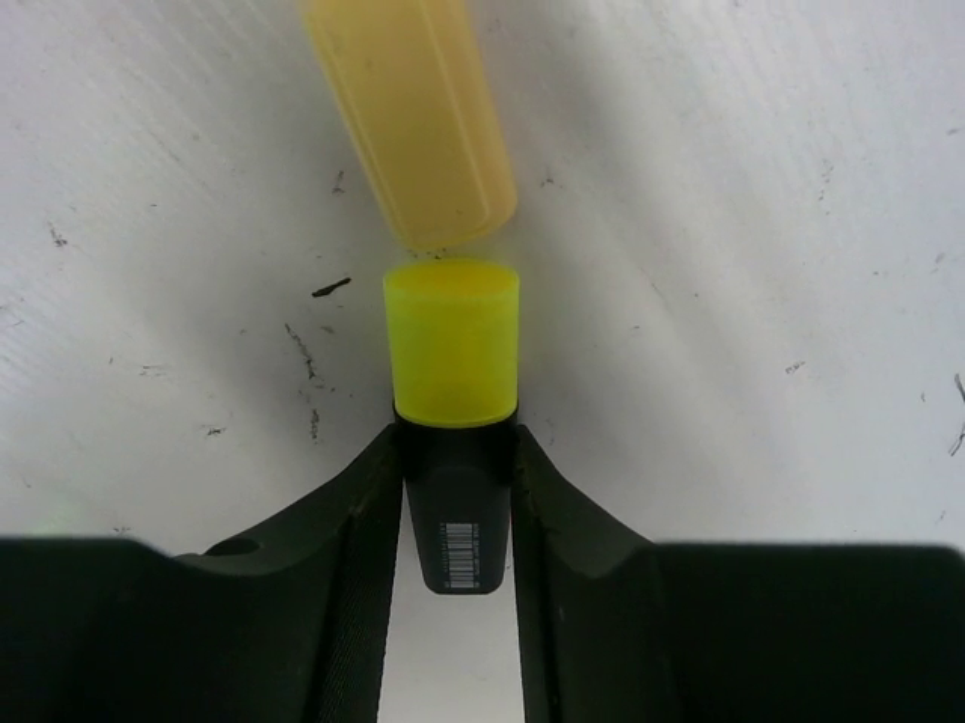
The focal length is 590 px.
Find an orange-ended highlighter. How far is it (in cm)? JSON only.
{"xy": [400, 59], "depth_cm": 8.2}
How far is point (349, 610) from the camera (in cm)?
7.6
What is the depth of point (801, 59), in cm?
9.3
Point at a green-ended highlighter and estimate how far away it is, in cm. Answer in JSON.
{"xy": [450, 309], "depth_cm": 10.6}
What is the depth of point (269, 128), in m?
0.099
